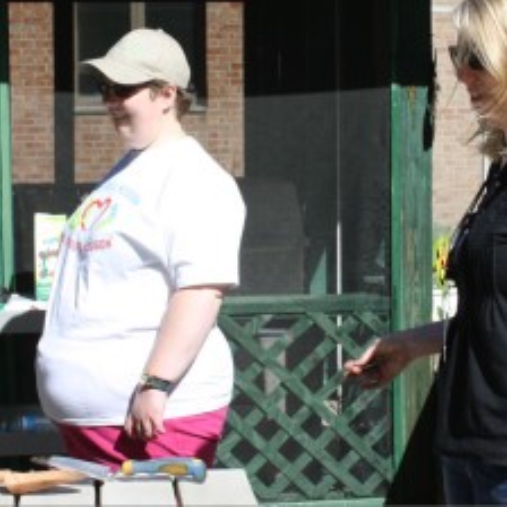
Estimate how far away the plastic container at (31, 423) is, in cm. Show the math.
Endpoints: (2, 424), (53, 424)
True size ≈ 18.3 cm
Apparent size = 53 - 2 = 51 px
Focal length ≈ 1460 px
Distance = focal length × true size / apparent size = 1460 × 18.3 / 51 = 523.9 cm
